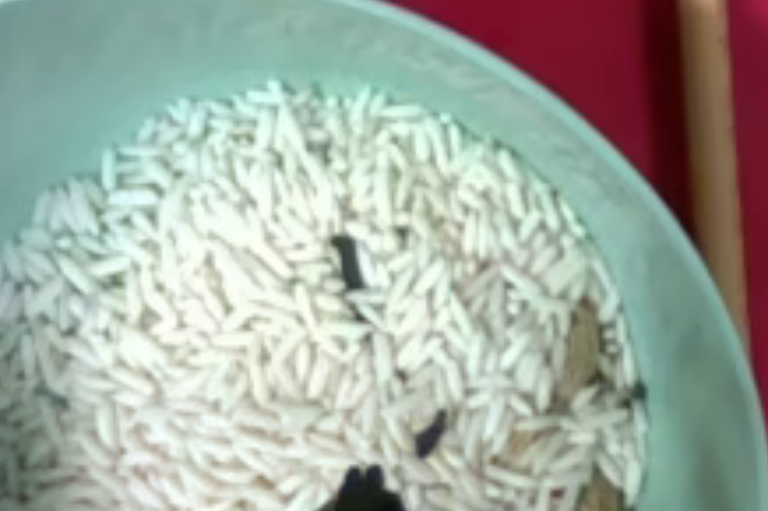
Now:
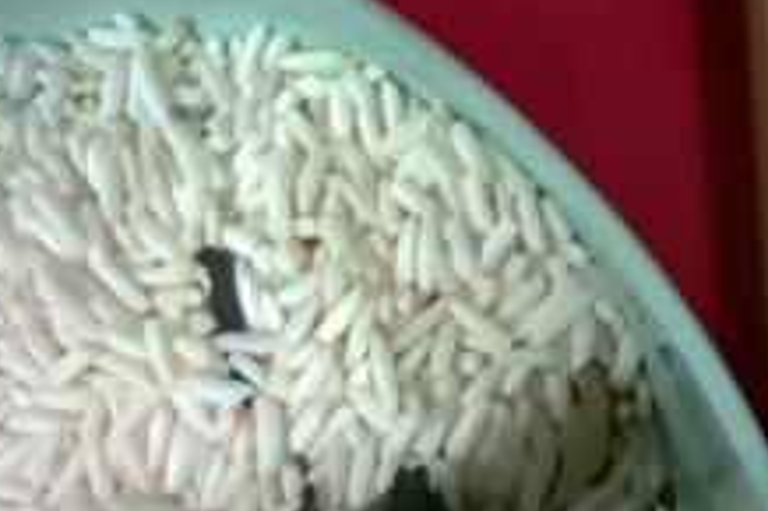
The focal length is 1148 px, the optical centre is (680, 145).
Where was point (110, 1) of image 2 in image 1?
[264, 72]
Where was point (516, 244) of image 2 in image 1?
[540, 226]
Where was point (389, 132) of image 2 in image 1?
[454, 156]
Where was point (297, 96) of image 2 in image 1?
[391, 134]
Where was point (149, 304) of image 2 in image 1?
[294, 274]
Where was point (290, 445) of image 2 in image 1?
[397, 364]
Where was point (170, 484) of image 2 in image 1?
[312, 393]
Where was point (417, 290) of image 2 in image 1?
[478, 258]
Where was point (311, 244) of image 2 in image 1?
[404, 232]
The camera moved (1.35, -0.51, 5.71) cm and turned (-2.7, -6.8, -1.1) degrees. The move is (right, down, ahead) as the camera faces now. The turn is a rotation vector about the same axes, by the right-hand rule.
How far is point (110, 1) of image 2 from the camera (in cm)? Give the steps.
In image 1: (264, 72)
Lens distortion: small
With the camera's turn undone = (264, 72) rotated by (2.7, 6.8, 1.1) degrees = (413, 14)
Parallax in x = 413 − 110 = 303 px
Pixels from centre = 413 − 680 = -267 px
Depth = (focal length × move right − pixels from centre × move ahead) ÷ parallax = (1148 × 1.35 − (-267) × 5.71) ÷ 303 = (1549.8 − (-1524.57)) ÷ 303 = 3074.37 ÷ 303 = 10.1 cm
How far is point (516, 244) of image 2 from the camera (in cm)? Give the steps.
In image 1: (540, 226)
Lens distortion: small
With the camera's turn undone = (540, 226) rotated by (2.7, 6.8, 1.1) degrees = (676, 170)
Parallax in x = 676 − 516 = 160 px
Pixels from centre = 676 − 680 = -4 px
Depth = (focal length × move right − pixels from centre × move ahead) ÷ parallax = (1148 × 1.35 − (-4) × 5.71) ÷ 160 = (1549.8 − (-22.84)) ÷ 160 = 1572.64 ÷ 160 = 9.8 cm
